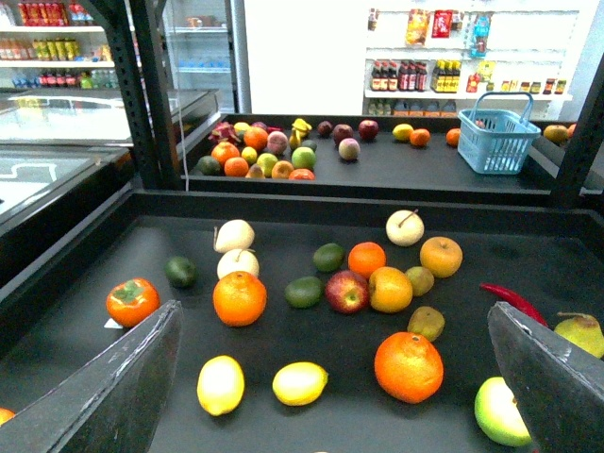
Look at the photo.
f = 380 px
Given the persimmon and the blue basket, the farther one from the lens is the blue basket.
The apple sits 70.2 cm from the camera.
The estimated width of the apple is 7.8 cm.
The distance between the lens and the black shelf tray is 71.0 cm.
